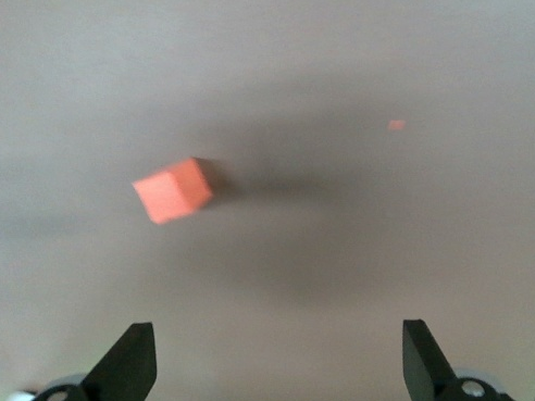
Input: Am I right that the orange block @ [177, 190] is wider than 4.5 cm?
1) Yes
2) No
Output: 1
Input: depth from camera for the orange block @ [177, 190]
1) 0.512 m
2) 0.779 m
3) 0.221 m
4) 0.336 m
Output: 1
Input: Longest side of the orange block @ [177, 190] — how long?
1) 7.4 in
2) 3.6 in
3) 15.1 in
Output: 2
